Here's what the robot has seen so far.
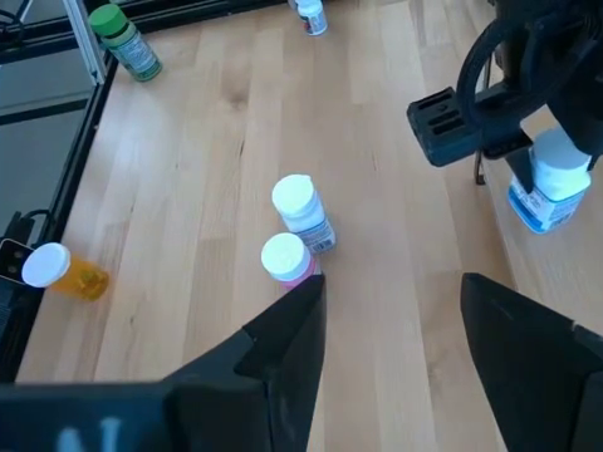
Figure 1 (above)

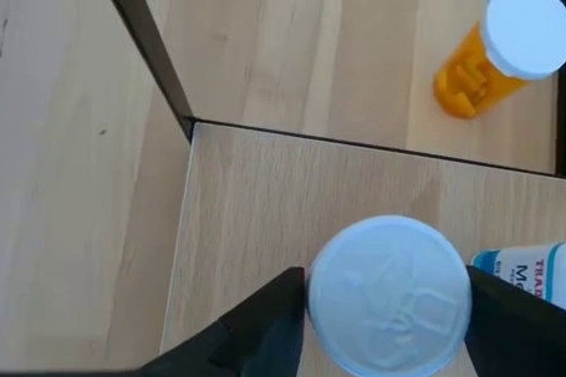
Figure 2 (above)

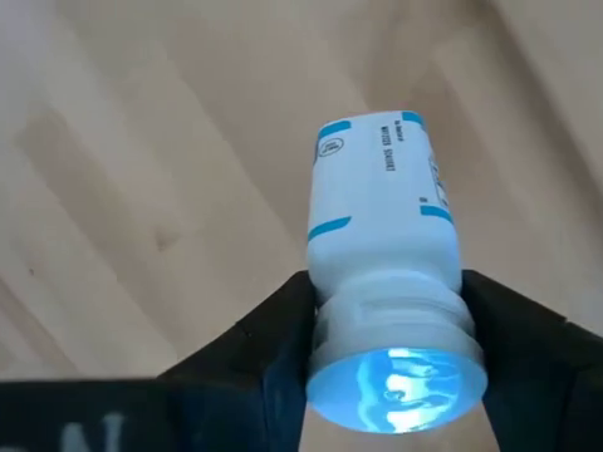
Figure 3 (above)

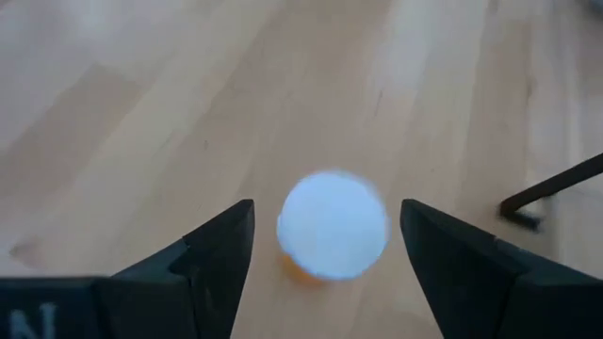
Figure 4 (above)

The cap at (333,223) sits 15 mm from the gripper's fingertips.
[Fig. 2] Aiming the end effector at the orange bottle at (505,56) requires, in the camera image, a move up.
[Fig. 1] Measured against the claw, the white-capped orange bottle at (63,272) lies left.
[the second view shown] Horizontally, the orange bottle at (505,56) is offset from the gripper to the right.
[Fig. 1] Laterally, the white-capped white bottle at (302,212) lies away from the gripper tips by 63 mm to the left.
